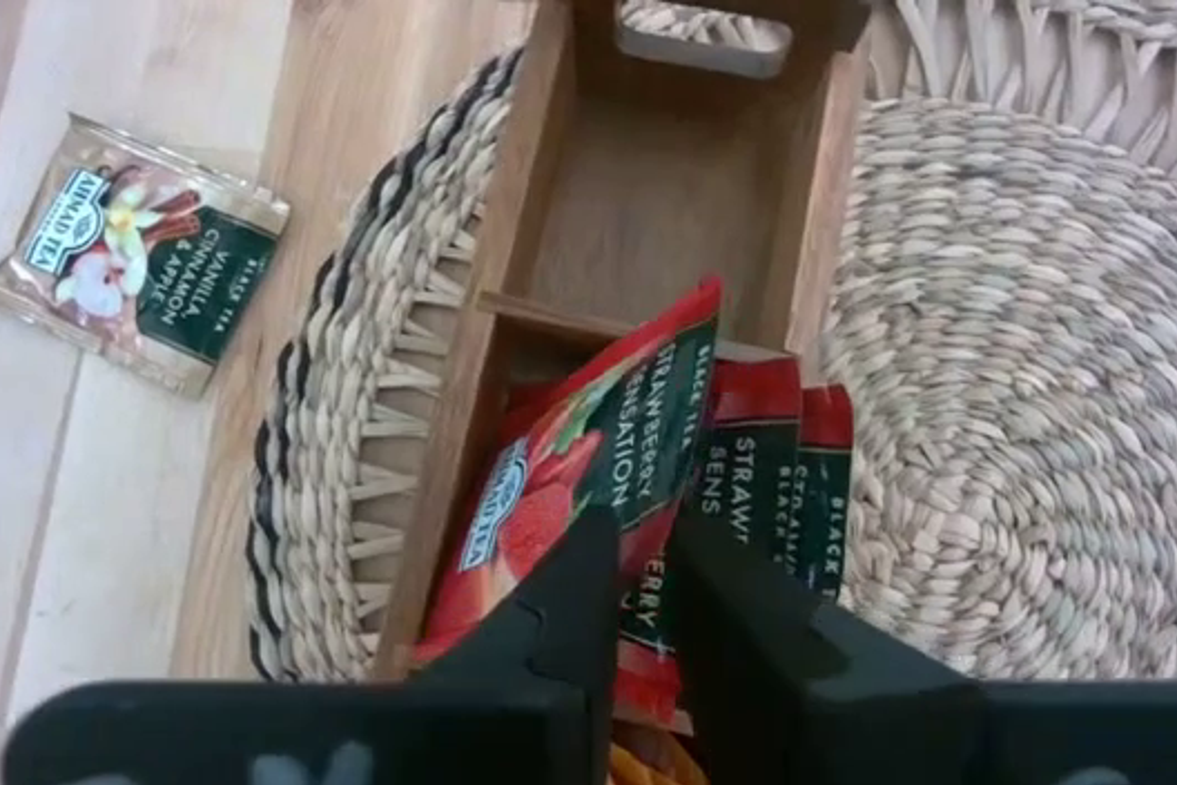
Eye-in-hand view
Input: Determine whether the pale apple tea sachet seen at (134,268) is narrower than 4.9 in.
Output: yes
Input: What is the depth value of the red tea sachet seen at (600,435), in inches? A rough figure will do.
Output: 5
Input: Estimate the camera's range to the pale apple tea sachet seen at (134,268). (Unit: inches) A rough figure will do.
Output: 8
